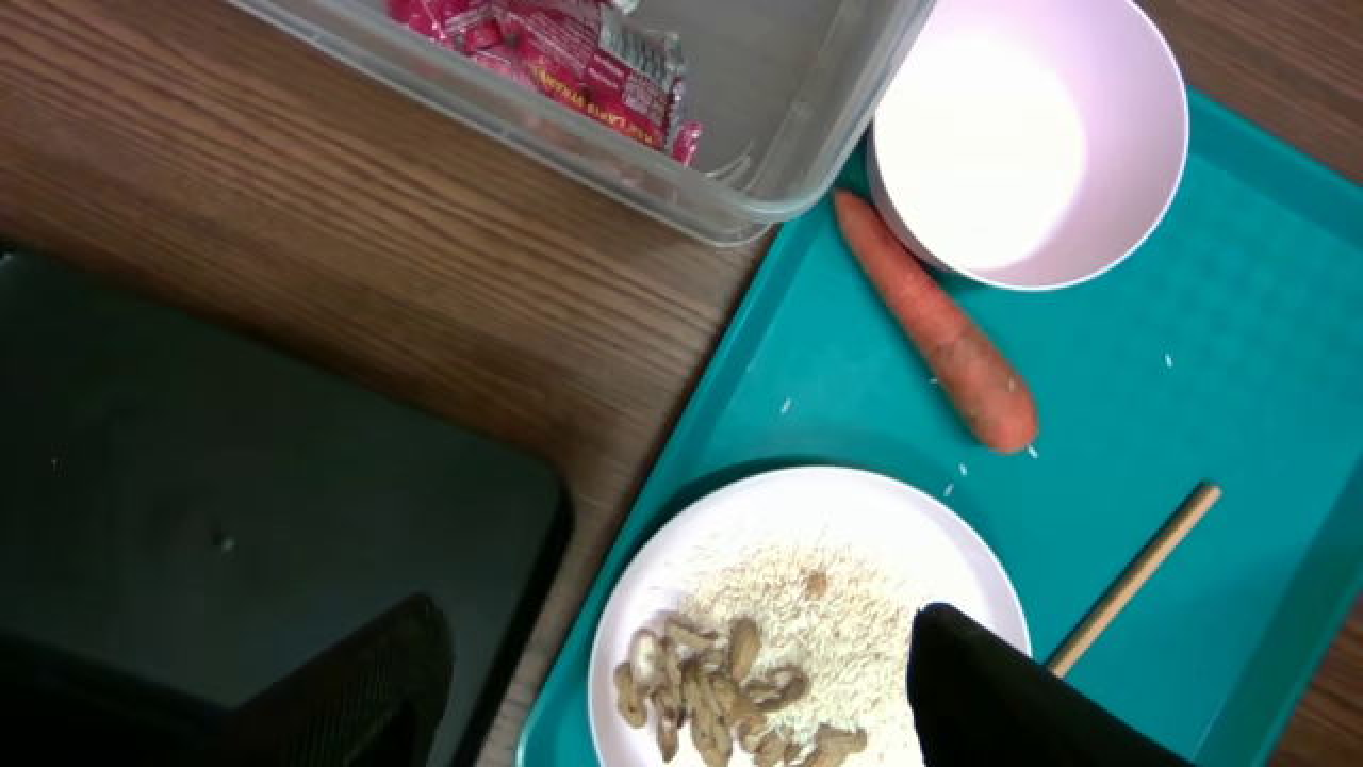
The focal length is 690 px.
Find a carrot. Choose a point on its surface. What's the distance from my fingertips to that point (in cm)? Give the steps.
Where the fingertips would meet: at (676, 630), depth ≈ 9.5 cm
Carrot: at (982, 382), depth ≈ 27.8 cm
Forward = object depth − fingertip depth = 27.8 − 9.5 = 18.3 cm
Right of the fingertips ≈ 12.1 cm
Down from the fingertips ≈ -3.5 cm
Straight-line distance = √(forward² + right² + down²) = √(18.3² + 12.1² + (-3.5)²) = 22.2 cm
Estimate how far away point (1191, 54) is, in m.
0.30
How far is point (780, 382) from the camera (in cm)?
29.7
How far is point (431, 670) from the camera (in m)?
0.09
